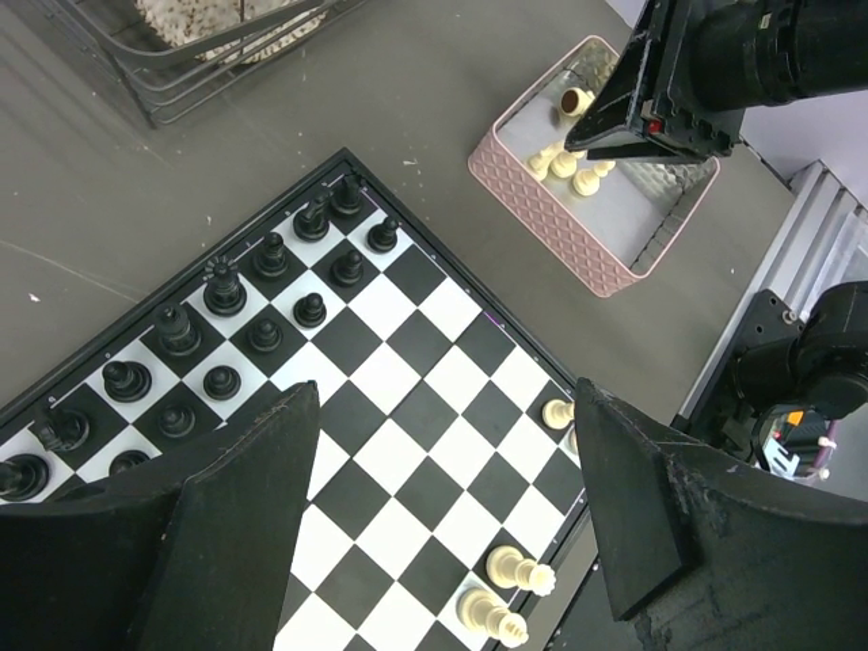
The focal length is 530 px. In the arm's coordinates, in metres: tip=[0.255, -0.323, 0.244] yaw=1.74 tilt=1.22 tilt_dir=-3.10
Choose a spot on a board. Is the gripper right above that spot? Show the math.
Board: at (441, 467)
Going straight down, the gripper lands at: (341, 455)
Offset right in the picture: about 0.067 m
Offset up in the picture: about -0.005 m
Picture right, in the arm's axes = (cos(yaw), sin(yaw)) = (cos(1.74), sin(1.74)) = (-0.168, 0.986)
Picture up, in the arm's axes = (-sin(yaw), cos(yaw)) = (-0.986, -0.168)
Move = offset right * picture right + offset up * picture up = 0.067 * (-0.168, 0.986) + (-0.005) * (-0.986, -0.168) = (-0.006, 0.067) m
New position = tip + move = (0.255, -0.323) + (-0.006, 0.067) = (0.249, -0.256) m
Length of the move = sqrt((-0.006)^2 + 0.067^2) = 0.067 m
Lined up (within 0.02 m)? 0.067 >= 0.02, so no
